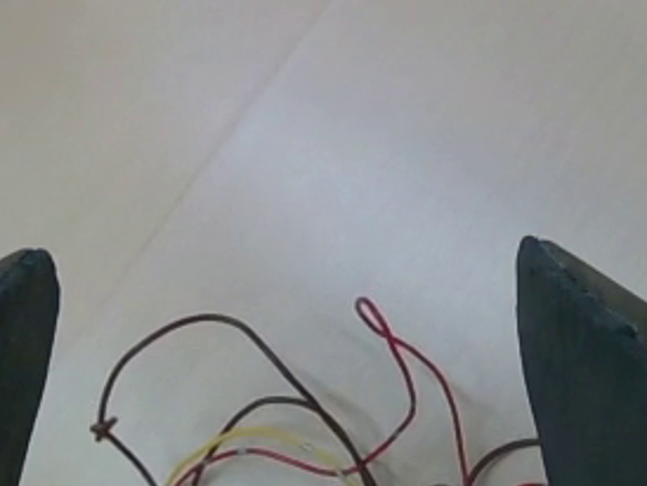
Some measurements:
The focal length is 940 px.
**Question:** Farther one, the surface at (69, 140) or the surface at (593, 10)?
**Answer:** surface at (69, 140)

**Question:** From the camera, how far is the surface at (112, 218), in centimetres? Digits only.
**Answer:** 31.5

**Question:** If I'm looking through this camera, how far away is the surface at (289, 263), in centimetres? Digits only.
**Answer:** 28.8

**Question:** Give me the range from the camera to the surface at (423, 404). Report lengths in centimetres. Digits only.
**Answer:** 26.4

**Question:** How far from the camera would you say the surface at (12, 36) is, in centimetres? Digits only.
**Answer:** 35.3

